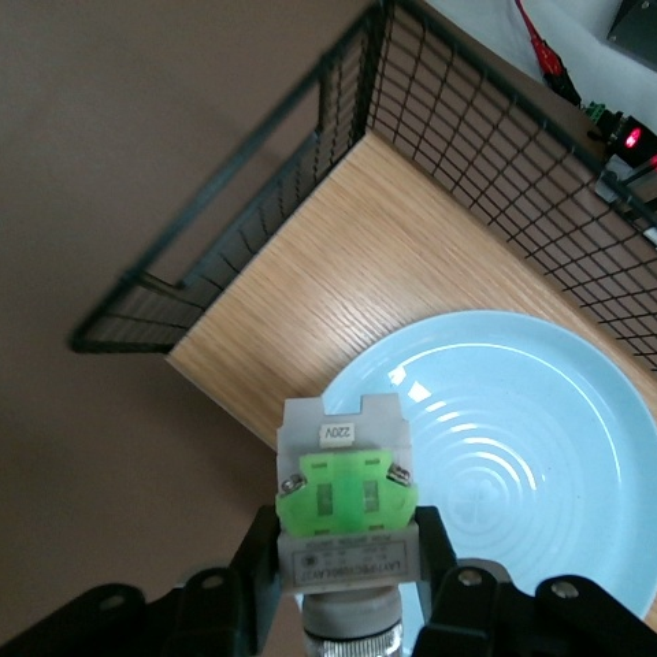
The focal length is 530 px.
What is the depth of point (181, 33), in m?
0.410
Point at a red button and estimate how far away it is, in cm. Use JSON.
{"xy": [348, 500], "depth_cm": 13.7}
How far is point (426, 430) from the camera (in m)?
0.256
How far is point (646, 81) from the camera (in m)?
0.463
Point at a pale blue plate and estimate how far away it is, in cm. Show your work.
Pixel: (531, 467)
Endpoints: (413, 324), (656, 590)
Size in the image = √((656 − 413)² + (590 − 324)²) = 360 px
Real size ≈ 17.1 cm
Distance from the camera = focal length × real size ÷ size in the image = 530 × 17.1 ÷ 360 = 25.2 cm
